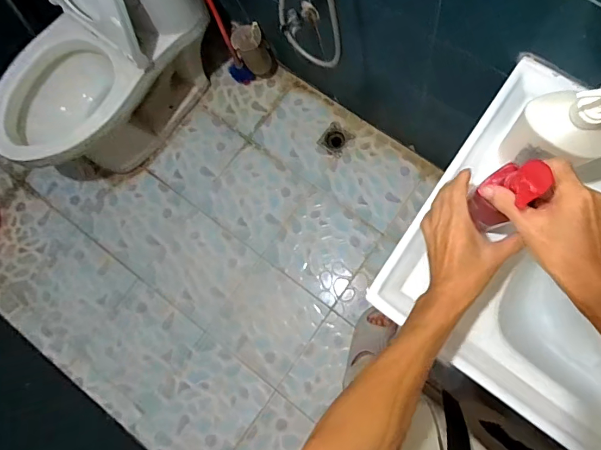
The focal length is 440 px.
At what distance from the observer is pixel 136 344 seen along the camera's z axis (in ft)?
5.041

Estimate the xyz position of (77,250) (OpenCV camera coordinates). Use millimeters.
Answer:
(-734, 75, 1616)

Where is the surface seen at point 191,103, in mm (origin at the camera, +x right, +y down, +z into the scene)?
(-380, -439, 1589)

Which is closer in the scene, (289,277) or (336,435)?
(336,435)

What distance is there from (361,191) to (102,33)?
34.97 inches

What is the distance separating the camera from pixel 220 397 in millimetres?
1480

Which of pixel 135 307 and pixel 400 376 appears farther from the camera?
pixel 135 307

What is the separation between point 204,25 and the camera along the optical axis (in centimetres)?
136.0

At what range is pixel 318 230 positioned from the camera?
1494 millimetres

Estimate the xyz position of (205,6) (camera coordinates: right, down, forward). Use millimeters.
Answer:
(-279, -655, 1296)

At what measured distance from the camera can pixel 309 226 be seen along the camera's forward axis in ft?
4.927

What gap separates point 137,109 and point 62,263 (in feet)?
1.875

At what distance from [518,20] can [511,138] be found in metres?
0.183

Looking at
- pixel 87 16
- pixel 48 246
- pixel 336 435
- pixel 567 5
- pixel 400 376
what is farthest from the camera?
pixel 48 246

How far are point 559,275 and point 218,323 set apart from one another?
4.139ft

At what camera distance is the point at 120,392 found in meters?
1.528

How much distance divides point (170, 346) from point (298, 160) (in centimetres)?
72.6

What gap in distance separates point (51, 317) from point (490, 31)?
153.6cm

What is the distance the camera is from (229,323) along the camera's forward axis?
1.523 meters

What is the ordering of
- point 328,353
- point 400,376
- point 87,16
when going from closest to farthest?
point 400,376 → point 87,16 → point 328,353

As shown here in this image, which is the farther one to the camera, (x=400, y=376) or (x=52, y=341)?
(x=52, y=341)

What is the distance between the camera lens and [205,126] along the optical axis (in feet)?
5.249

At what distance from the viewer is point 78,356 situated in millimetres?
1539
